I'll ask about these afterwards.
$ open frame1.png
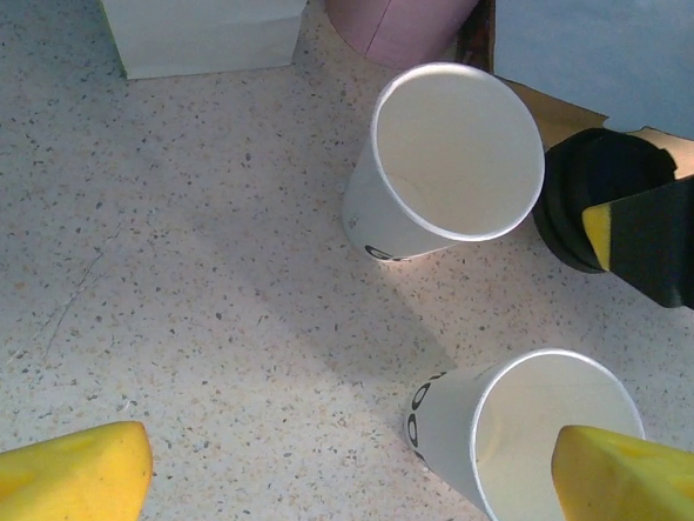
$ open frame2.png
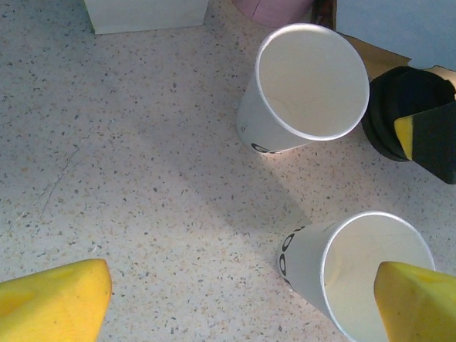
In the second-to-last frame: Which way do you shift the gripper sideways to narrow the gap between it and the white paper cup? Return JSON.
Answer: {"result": "right"}
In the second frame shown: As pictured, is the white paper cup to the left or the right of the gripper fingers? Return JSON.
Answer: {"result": "right"}
